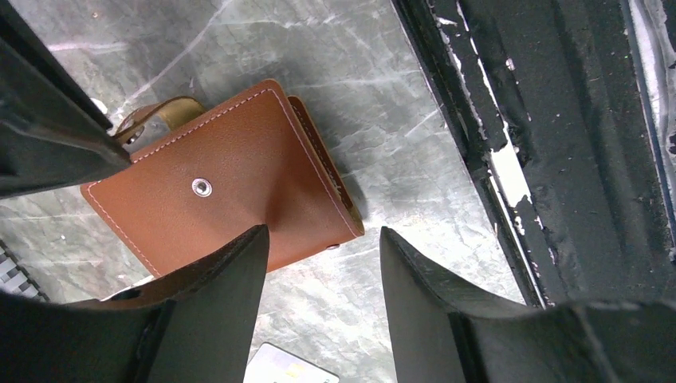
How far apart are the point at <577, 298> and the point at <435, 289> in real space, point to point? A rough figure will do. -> About 14 cm.
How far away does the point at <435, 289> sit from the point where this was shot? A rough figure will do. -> About 8 cm.
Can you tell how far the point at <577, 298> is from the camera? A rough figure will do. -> About 18 cm.
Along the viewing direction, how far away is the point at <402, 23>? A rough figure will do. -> About 13 cm.
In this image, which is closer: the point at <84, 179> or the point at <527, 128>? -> The point at <84, 179>.
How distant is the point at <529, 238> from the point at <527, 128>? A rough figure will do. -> About 5 cm.
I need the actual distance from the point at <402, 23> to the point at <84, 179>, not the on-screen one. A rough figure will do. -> About 13 cm.
